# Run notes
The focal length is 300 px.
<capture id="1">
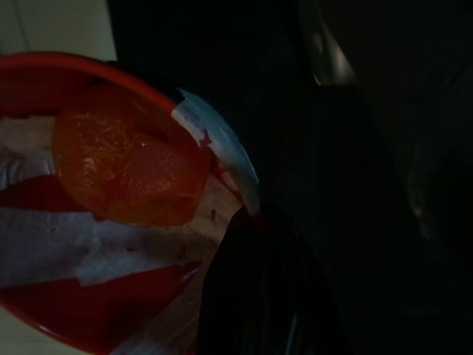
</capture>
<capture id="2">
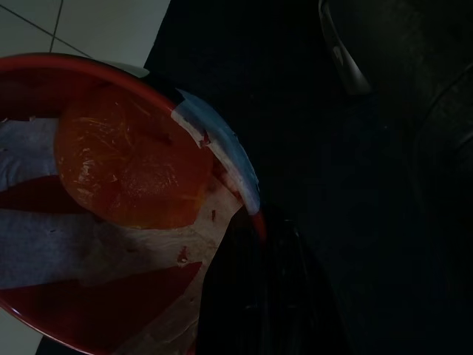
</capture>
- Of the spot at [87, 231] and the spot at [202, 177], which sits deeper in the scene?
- The spot at [87, 231]
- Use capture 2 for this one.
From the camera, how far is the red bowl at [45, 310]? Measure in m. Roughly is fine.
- About 0.13m
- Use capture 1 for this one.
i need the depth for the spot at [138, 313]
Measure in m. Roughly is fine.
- About 0.15m
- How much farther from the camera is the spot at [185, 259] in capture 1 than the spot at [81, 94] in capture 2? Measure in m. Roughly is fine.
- 0.04m
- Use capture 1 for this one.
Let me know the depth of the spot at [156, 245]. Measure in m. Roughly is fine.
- About 0.15m
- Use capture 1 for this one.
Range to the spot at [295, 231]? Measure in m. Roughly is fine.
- About 0.08m
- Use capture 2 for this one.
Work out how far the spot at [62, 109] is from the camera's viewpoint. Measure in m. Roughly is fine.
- About 0.12m
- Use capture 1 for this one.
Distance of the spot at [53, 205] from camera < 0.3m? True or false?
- True
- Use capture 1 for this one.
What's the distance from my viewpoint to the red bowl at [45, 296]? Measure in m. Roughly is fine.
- About 0.14m
